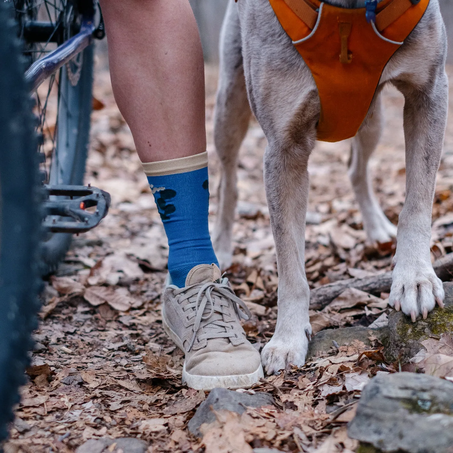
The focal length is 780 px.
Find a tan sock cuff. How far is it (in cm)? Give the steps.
Pixel: (176, 165)
Edges: (143, 170), (207, 160)
Apparent size = √((207 − 143)² + (170 − 160)²) = 65 px
Actual size ≈ 9.2 cm
Depth = focal length × actual size ÷ apparent size = 780 × 9.2 ÷ 65 = 110.4 cm
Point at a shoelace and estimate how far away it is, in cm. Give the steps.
Pixel: (214, 308)
Edges: (174, 290), (246, 319)
Apparent size = √((246 − 174)² + (319 − 290)²) = 78 px
Actual size ≈ 11.1 cm
Depth = focal length × actual size ÷ apparent size = 780 × 11.1 ÷ 78 = 111.0 cm
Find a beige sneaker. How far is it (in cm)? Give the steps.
Pixel: (210, 331)
Edges: (187, 275), (234, 388)
Apparent size = √((234 − 187)² + (388 − 275)²) = 122 px
Actual size ≈ 16.9 cm
Depth = focal length × actual size ÷ apparent size = 780 × 16.9 ÷ 122 = 108.0 cm
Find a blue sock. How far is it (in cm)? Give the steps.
Pixel: (183, 211)
Edges: (177, 159), (185, 285)
Apparent size = √((185 − 177)² + (285 − 159)²) = 126 px
Actual size ≈ 18.3 cm
Depth = focal length × actual size ÷ apparent size = 780 × 18.3 ÷ 126 = 113.3 cm
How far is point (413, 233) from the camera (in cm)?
110.0
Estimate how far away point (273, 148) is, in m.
1.11
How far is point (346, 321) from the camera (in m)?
1.18
